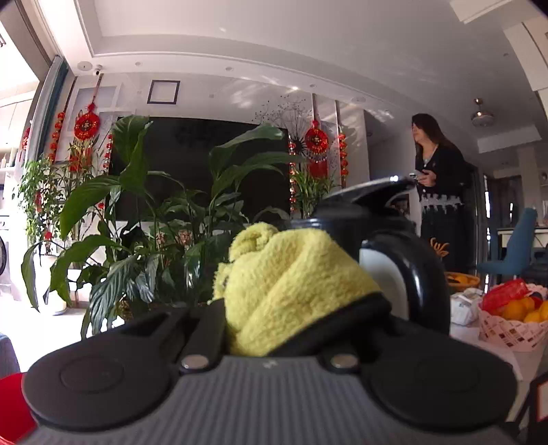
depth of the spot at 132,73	2.07 meters
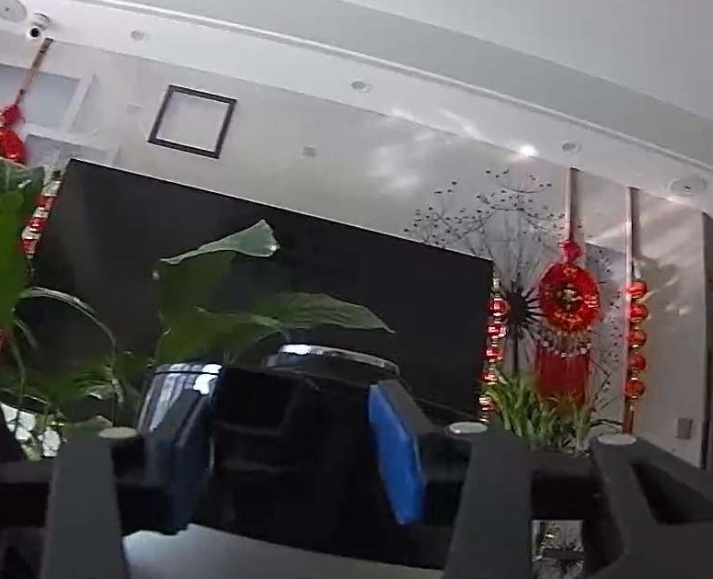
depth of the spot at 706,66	2.50 meters
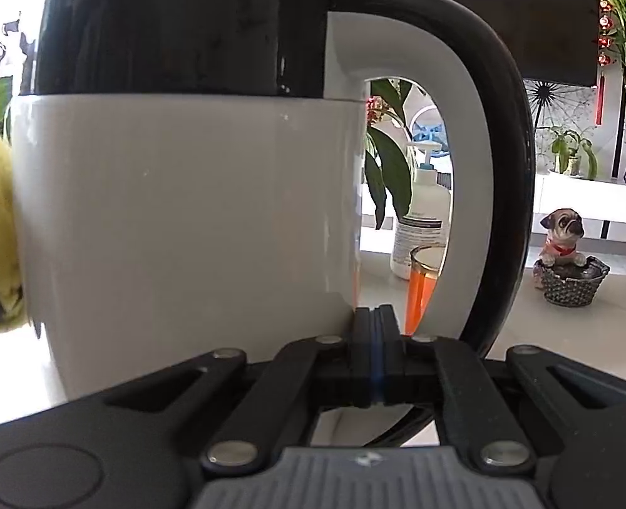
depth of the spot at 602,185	1.78 meters
